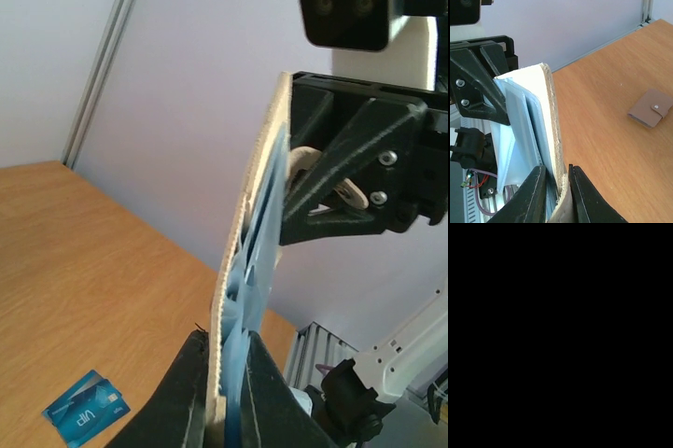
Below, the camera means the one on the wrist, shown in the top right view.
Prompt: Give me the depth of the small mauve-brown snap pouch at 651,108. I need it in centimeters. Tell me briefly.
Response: 49.0 cm.

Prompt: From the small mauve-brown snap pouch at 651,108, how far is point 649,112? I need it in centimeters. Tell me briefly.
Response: Best guess: 1.4 cm.

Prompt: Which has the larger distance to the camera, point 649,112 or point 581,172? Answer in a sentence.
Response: That would be point 649,112.

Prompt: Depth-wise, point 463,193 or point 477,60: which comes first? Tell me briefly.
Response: Looks like point 477,60.

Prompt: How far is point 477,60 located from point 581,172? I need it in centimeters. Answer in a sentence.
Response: I get 12.9 cm.

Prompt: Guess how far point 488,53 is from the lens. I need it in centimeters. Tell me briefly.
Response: Roughly 16.2 cm from the viewpoint.

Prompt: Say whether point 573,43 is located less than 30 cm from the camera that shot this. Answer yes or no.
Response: no

